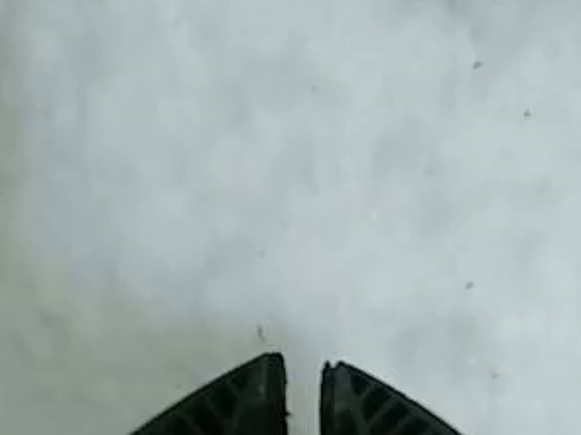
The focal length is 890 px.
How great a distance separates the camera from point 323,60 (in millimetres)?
169

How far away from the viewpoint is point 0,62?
0.172 metres

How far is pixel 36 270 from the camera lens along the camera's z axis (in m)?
0.165

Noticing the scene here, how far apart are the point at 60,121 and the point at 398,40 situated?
6.5 cm

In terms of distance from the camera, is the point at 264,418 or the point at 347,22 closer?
the point at 264,418

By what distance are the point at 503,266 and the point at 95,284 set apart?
7.5 centimetres

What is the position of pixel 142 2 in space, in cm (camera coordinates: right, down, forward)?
(-2.8, -4.0, 17.1)

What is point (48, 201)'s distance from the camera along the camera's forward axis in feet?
0.546

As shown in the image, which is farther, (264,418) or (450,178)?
(450,178)

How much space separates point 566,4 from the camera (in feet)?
0.559

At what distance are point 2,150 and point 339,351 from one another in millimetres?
73

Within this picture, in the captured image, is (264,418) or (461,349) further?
(461,349)

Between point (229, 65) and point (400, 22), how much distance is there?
3.3 cm

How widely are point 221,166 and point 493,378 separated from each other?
64 millimetres

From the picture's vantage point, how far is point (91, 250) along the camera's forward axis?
16.5 centimetres

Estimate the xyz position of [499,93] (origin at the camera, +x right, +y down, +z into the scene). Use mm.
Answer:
(40, -24, 168)

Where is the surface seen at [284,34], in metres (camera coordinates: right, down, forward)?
(-0.001, -0.034, 0.170)

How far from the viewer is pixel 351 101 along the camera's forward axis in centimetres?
16.8

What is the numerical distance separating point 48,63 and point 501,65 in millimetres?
86

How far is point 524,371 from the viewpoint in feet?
0.532

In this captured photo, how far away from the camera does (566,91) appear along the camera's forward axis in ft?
0.552
